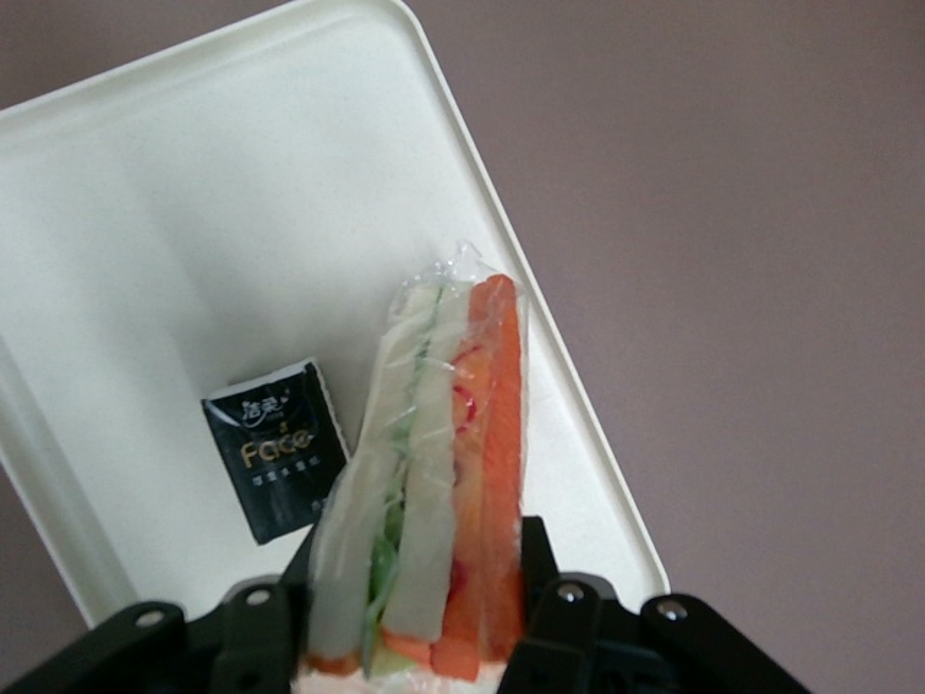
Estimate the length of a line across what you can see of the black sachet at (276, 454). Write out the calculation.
True size ≈ 5.4 cm
Opposite edges: (227, 472), (340, 432)
Size in the image = √((340 − 227)² + (472 − 432)²) = 120 px
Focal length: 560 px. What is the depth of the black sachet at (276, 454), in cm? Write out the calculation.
Depth = focal length × true size / size in the image = 560 × 5.4 / 120 = 25.2 cm
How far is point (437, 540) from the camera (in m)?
0.127
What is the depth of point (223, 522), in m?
0.281
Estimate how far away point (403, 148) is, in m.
0.290
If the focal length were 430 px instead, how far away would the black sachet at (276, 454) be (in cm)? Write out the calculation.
Depth = focal length × true size / size in the image = 430 × 5.4 / 120 = 19.4 cm
